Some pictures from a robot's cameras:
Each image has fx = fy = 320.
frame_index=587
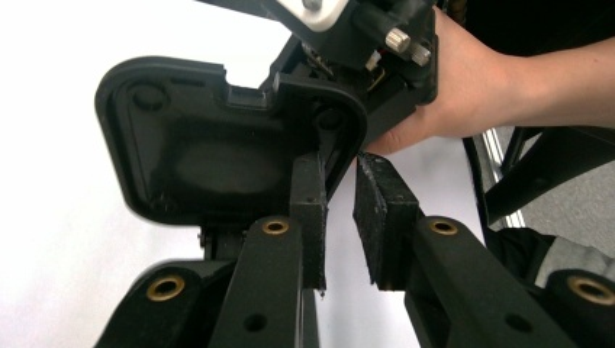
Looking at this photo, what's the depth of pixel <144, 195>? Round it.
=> I'd estimate 5 inches.
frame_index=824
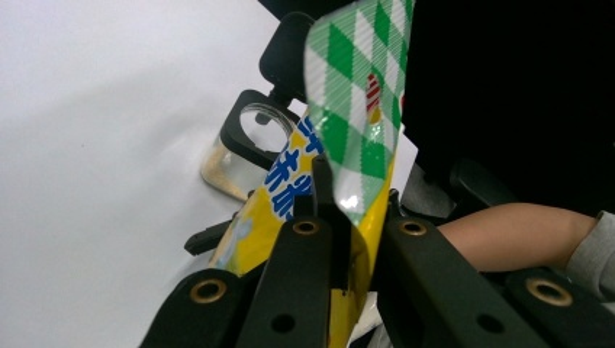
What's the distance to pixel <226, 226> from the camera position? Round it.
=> 10 inches or so.
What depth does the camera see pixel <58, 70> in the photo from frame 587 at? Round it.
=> Pixel <58, 70> in the photo from frame 587 sits about 9 inches away.
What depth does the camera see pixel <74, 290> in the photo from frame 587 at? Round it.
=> 7 inches, roughly.
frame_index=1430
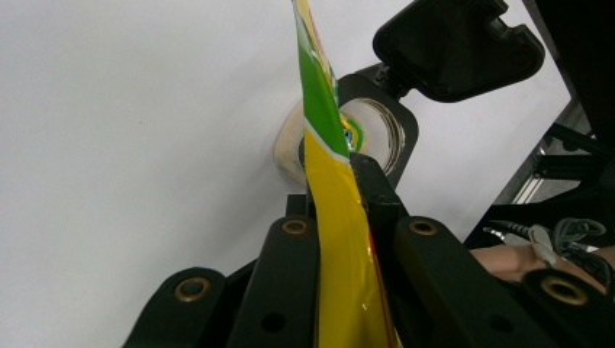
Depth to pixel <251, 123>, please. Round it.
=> Approximately 10 inches.
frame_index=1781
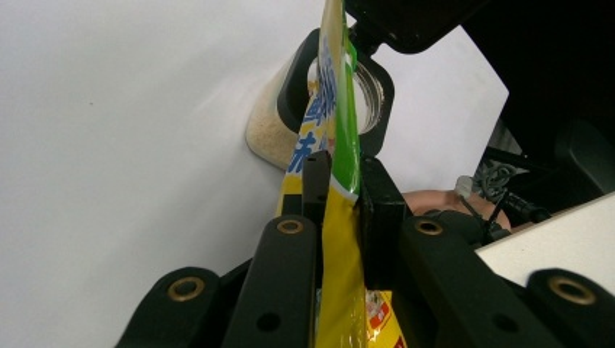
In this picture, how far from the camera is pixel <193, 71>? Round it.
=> Maybe 9 inches.
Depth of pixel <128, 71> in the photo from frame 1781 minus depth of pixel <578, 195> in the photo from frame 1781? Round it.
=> My estimate is -6 inches.
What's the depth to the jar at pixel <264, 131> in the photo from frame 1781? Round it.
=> Depth: 9 inches.
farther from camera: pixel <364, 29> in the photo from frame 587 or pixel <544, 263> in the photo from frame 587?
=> Pixel <544, 263> in the photo from frame 587 is farther.
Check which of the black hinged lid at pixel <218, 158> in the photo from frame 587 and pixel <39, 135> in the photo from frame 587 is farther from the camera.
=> Pixel <39, 135> in the photo from frame 587 is farther.
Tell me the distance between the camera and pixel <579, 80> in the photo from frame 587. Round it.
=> Estimated at 7 inches.
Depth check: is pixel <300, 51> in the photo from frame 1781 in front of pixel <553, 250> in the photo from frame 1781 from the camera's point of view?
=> No.
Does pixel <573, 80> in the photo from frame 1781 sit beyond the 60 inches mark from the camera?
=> No.
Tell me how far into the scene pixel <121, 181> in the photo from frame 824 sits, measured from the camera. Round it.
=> It's about 11 inches away.
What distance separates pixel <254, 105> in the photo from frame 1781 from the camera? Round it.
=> 10 inches or so.
